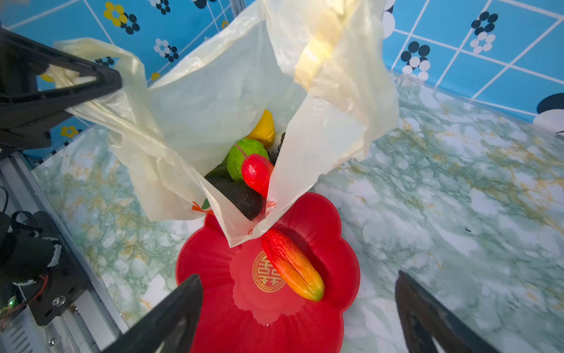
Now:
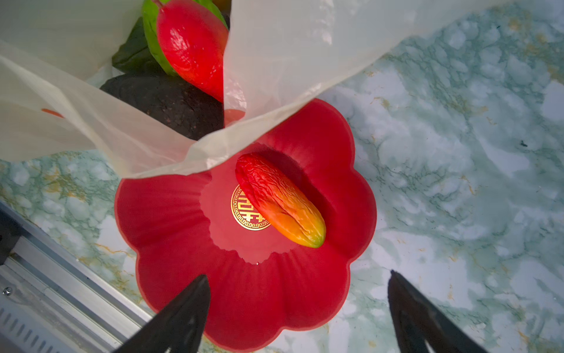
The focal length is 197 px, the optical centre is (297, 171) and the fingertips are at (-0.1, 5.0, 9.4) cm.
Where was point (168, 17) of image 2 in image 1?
[249, 160]
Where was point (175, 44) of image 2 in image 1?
[250, 172]
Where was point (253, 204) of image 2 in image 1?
[272, 262]
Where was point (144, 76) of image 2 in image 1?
[223, 182]
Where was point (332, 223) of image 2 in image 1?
[328, 284]
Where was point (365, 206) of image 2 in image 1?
[351, 268]
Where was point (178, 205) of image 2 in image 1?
[215, 266]
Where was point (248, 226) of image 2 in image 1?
[263, 288]
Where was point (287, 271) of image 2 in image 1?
[292, 332]
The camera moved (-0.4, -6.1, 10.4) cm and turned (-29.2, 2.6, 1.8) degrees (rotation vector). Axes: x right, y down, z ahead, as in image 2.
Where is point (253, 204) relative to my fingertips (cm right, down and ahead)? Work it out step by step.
In image 1: (272, 262)
Lens distortion: small, but non-square pixels can throw off triangulation
Depth ~ 19.8 cm
Right of the camera ~ -4.4 cm
Down from the camera ~ 3.1 cm
From the fingertips = (right, down, depth) - fingertips = (-4.4, 3.1, 19.8) - (-0.1, 5.0, 9.4) = (-4.3, -1.9, 10.4) cm
Between the fingers? no
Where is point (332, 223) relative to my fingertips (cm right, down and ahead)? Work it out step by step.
In image 1: (328, 284)
Lens distortion: small, but non-square pixels can throw off triangulation
Depth ~ 21.8 cm
Right of the camera ~ 3.8 cm
Down from the camera ~ 5.4 cm
From the fingertips = (right, down, depth) - fingertips = (3.8, 5.4, 21.8) - (-0.1, 5.0, 9.4) = (3.9, 0.4, 12.4) cm
Between the fingers? no
